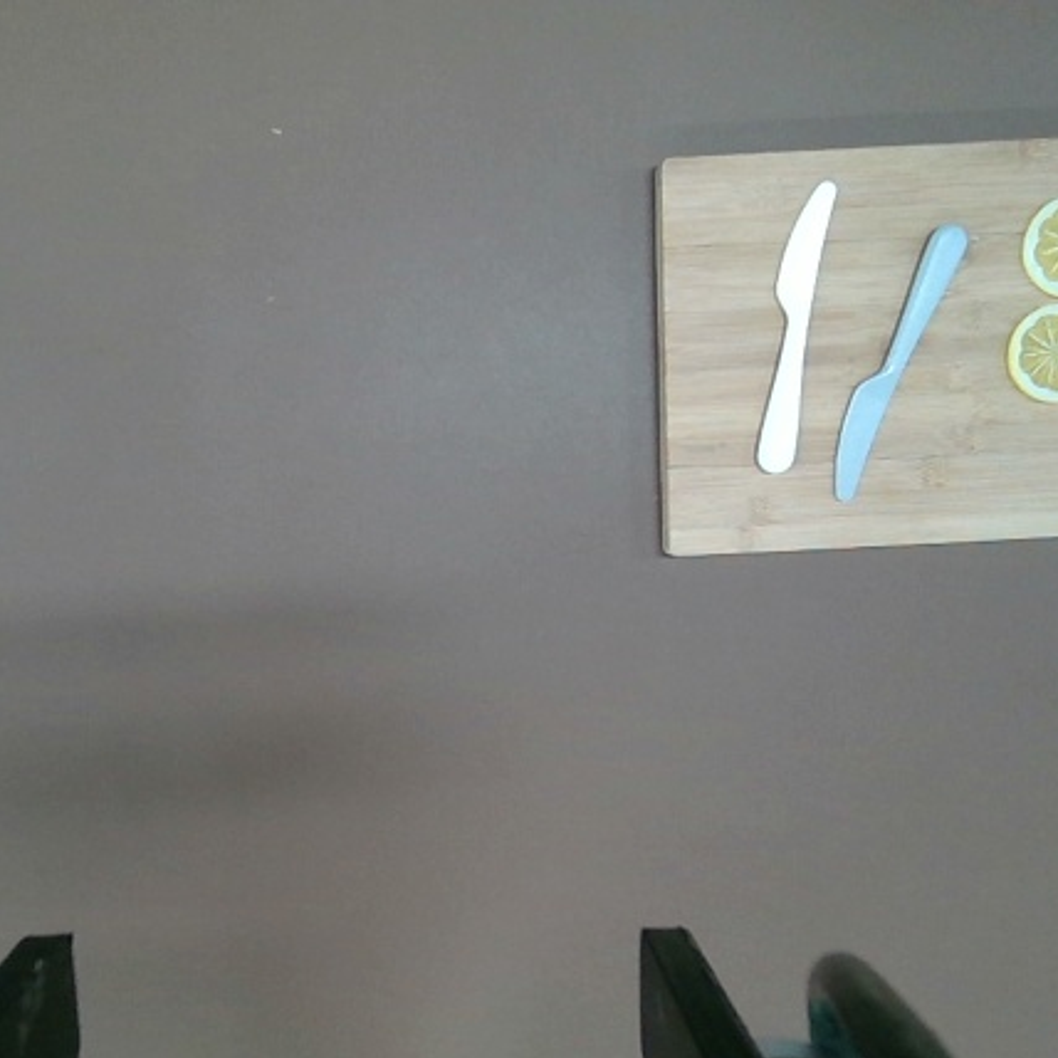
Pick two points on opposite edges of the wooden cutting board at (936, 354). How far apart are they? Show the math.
Physical size ~ 23.6 cm
Opposite edges: (926, 147), (945, 540)
Apparent size = sqrt((945 - 926)**2 + (540 - 147)**2) = 393 px
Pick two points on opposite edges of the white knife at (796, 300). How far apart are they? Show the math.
Physical size ~ 16.8 cm
Opposite edges: (769, 473), (813, 192)
Apparent size = sqrt((813 - 769)**2 + (473 - 192)**2) = 284 px
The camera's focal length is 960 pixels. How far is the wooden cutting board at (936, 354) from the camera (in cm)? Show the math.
Depth = focal length * physical size / apparent size = 960 * 23.6 / 393 = 57.6 cm
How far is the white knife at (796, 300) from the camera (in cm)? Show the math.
Depth = focal length * physical size / apparent size = 960 * 16.8 / 284 = 56.8 cm
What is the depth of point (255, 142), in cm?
57.5
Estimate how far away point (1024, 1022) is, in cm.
65.6
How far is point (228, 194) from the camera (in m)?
0.579
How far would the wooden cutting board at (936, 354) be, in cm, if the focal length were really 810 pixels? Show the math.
Depth = focal length * physical size / apparent size = 810 * 23.6 / 393 = 48.6 cm
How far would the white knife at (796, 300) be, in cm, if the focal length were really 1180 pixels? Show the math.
Depth = focal length * physical size / apparent size = 1180 * 16.8 / 284 = 69.8 cm
